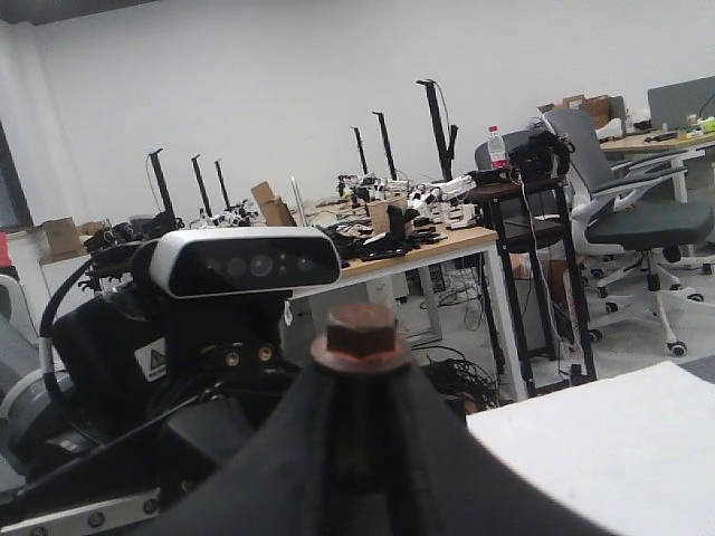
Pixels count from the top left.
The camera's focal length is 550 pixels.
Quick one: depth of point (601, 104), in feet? 14 feet
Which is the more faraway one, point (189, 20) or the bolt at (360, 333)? point (189, 20)
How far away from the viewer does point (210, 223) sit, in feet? 9 feet
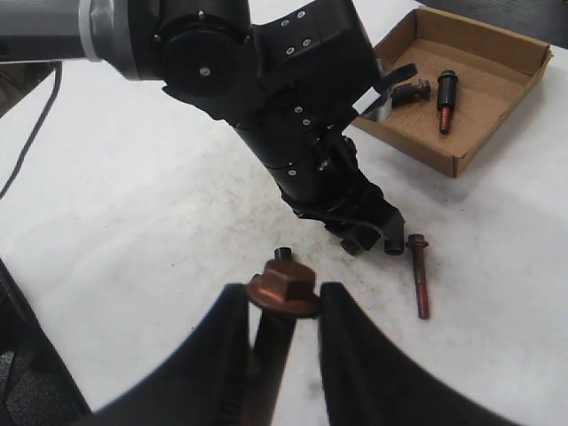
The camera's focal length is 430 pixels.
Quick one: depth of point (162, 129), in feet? 2 feet
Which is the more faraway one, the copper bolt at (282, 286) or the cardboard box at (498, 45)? the cardboard box
